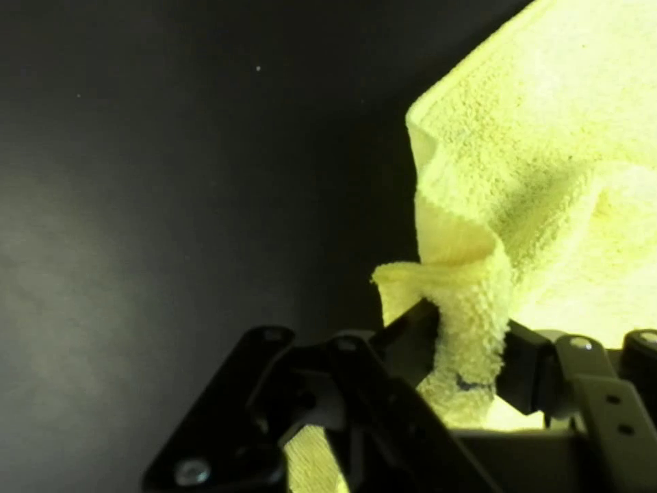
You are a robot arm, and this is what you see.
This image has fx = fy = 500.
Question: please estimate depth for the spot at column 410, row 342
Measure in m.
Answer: Close to 0.133 m.

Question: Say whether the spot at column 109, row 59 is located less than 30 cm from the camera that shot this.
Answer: Yes.

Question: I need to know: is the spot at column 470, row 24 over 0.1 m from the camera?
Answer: Yes.

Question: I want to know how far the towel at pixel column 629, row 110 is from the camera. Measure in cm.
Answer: I'd estimate 20.5 cm.

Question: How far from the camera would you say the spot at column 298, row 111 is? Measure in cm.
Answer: 21.5 cm or so.

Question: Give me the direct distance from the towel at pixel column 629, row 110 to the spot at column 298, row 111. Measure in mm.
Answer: It comes to 139 mm.

